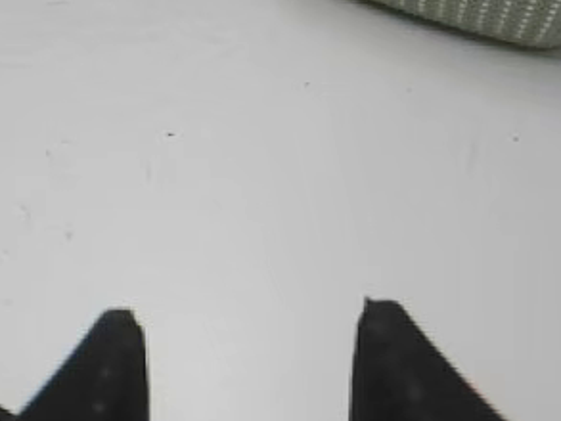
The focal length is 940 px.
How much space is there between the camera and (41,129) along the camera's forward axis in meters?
0.444

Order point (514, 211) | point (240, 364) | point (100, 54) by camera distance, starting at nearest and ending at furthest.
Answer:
1. point (240, 364)
2. point (514, 211)
3. point (100, 54)

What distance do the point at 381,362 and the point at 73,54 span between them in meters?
0.402

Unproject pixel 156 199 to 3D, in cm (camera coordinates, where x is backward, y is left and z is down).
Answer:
(-42.2, 5.6, -0.5)

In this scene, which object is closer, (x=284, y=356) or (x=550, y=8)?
(x=284, y=356)

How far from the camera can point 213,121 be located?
0.451 metres

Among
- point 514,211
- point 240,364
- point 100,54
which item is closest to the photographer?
point 240,364

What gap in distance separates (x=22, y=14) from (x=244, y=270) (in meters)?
0.198

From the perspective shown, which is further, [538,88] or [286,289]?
[538,88]

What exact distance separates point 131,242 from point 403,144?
0.136 m

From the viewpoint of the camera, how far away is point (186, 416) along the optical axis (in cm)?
36.3

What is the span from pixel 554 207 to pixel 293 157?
0.120m

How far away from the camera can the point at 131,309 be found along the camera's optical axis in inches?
15.32

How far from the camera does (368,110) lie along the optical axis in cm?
45.8

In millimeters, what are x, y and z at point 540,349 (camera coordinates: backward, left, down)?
(-384, -105, 56)

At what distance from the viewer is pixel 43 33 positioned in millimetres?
483

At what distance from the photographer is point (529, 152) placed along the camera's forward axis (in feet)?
1.460

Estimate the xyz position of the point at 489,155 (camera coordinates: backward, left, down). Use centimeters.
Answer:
(-44.3, -9.8, -2.6)

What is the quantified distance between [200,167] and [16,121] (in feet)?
0.304

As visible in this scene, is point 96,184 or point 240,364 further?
point 96,184

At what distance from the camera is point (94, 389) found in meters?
0.095

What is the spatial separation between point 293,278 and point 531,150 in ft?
0.441

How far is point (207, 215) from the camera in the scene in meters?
0.418
